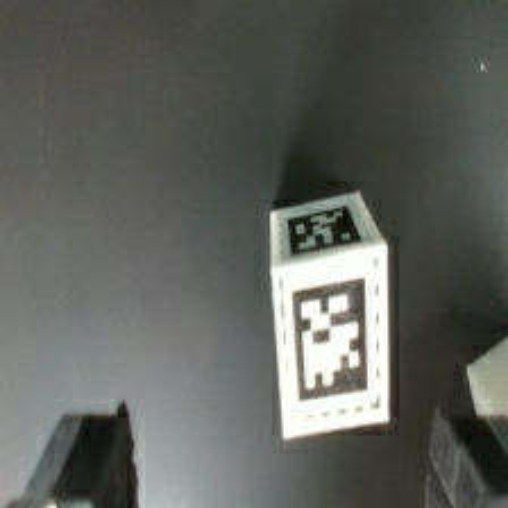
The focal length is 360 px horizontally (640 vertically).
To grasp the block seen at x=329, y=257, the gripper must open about 3.0cm.
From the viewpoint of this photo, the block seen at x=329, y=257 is 9.4cm away.
